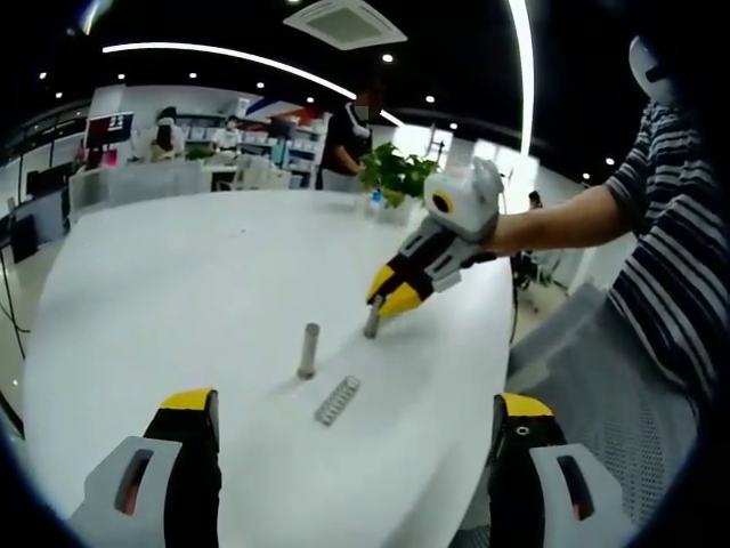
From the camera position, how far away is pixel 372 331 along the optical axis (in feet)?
0.927

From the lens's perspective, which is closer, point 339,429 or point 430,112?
point 339,429

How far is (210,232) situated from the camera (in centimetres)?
48.0

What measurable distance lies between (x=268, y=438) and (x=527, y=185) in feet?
16.749

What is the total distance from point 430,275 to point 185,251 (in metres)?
0.431

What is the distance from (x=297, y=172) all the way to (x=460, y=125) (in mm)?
3549

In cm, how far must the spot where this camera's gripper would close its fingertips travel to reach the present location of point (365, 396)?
10.2

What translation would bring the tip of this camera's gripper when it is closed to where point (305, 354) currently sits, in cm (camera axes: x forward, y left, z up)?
(8.2, 5.2, -0.2)

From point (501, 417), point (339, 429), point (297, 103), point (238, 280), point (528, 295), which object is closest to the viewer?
point (501, 417)

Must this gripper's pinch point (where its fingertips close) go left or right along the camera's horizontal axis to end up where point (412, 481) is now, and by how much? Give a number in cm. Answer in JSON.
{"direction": "right", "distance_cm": 3.5}

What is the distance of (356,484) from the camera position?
0.128 meters

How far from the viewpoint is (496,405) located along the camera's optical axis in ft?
0.300

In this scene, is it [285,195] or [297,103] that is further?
[297,103]

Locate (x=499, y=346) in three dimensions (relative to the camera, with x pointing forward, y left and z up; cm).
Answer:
(32.3, -21.2, -9.8)

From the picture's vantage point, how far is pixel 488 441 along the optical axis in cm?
17.3

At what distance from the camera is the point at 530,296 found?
2.958 m

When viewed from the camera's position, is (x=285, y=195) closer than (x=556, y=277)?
Yes

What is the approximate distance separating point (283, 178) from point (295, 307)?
3213 mm

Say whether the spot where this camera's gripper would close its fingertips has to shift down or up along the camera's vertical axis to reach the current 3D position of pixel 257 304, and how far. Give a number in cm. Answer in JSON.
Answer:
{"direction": "up", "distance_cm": 3.1}

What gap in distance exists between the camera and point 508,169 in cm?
372.5

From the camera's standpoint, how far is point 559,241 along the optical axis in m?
0.246

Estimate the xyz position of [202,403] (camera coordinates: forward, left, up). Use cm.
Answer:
(7.7, 6.8, -5.1)

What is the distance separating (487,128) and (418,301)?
4.940 metres

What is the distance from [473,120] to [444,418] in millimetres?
4909

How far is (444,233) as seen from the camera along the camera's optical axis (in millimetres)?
270

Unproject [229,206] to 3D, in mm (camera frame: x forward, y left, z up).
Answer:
(736, 469, 273)

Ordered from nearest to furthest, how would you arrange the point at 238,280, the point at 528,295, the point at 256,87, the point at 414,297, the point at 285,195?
the point at 414,297
the point at 238,280
the point at 285,195
the point at 528,295
the point at 256,87
